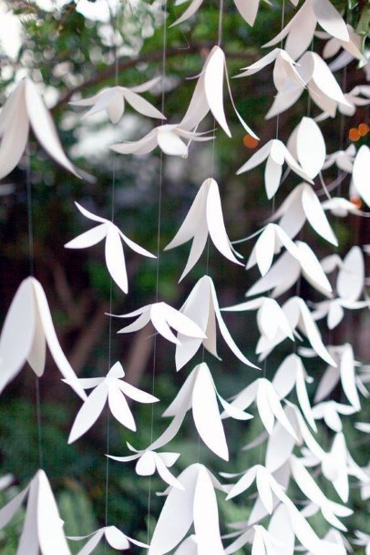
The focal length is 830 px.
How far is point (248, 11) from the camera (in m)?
1.018
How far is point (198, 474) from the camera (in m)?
0.985
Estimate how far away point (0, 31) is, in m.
1.295
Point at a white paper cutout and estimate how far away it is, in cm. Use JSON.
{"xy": [162, 140], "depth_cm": 96.7}
